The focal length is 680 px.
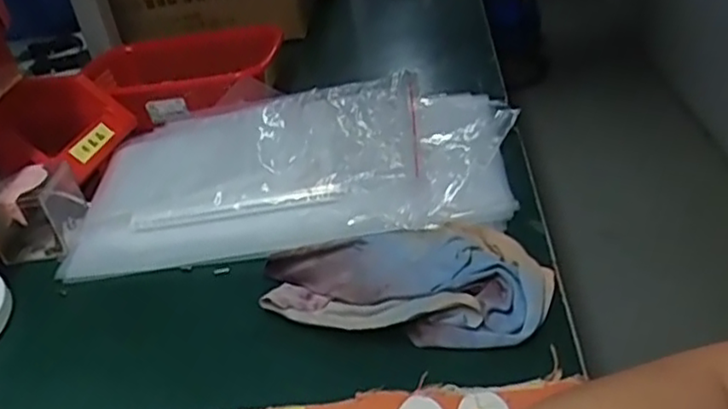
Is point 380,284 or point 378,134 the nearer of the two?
point 380,284

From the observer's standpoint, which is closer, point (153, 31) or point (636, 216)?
point (153, 31)

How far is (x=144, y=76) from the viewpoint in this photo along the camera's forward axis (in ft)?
2.559

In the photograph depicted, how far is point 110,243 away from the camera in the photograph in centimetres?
51.9

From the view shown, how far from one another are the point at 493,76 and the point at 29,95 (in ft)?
1.496

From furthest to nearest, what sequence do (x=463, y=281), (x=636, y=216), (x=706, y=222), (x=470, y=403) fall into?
(x=636, y=216), (x=706, y=222), (x=463, y=281), (x=470, y=403)

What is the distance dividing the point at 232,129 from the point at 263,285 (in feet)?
0.624

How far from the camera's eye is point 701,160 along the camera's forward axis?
1.346 meters

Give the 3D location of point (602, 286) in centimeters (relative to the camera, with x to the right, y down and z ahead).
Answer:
(59.8, 20.6, 170.2)

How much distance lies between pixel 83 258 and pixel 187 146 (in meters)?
0.128

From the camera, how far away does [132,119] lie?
64.6cm

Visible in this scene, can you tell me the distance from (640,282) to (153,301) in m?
1.453

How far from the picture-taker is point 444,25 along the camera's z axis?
3.021 feet

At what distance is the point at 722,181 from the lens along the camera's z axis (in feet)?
4.429

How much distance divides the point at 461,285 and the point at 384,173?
13.4 cm

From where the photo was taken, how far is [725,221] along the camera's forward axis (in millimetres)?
1414

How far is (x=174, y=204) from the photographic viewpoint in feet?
1.728

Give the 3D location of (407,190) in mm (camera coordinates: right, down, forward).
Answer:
(32, -10, 505)

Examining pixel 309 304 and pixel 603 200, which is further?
pixel 603 200

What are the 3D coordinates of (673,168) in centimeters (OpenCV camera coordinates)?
(64.8, -7.6, 142.1)

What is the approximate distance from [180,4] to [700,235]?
1202 millimetres

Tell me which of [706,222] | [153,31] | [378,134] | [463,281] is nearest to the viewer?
[463,281]

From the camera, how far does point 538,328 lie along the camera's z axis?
0.381 m
